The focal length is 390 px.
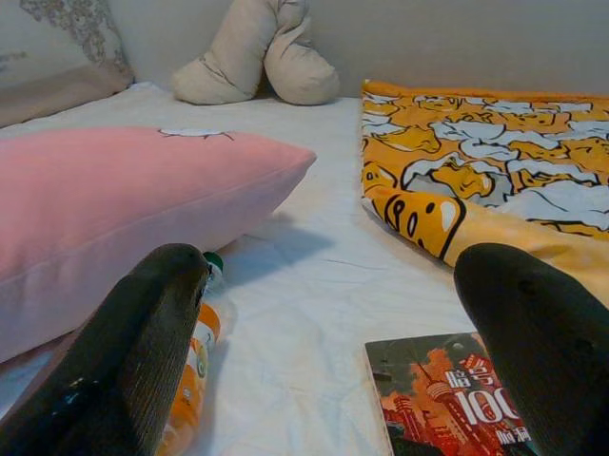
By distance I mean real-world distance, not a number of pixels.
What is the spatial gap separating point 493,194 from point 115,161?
48.9 centimetres

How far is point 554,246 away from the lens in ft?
1.140

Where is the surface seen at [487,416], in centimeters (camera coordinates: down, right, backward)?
(12.5, 12.0, -25.5)

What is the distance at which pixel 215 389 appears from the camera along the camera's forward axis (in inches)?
11.31

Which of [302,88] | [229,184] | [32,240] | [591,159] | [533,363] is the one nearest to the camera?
[533,363]

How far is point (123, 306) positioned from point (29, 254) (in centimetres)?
24.2

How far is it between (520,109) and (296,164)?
0.833m

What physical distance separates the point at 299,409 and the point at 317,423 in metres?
0.016

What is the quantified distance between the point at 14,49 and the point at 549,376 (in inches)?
46.95

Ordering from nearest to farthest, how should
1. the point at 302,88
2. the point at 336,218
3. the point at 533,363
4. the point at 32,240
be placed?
the point at 533,363, the point at 32,240, the point at 336,218, the point at 302,88

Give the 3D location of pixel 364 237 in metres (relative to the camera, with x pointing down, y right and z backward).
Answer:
(0.015, 0.074, -0.475)

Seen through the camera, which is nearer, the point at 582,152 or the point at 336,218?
the point at 336,218

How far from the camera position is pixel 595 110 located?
3.118 ft

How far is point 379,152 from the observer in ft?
2.303

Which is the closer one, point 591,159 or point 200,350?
point 200,350

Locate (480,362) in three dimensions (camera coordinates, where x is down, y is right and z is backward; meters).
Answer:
(0.103, 0.132, -0.292)

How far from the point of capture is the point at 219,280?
38.1 centimetres

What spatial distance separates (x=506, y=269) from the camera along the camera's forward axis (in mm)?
83

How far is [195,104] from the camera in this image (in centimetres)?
105.9

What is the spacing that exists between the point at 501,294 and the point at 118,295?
0.078 metres

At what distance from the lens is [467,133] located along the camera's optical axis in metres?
0.811

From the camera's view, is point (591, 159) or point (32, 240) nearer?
point (32, 240)

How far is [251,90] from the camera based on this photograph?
42.86 inches
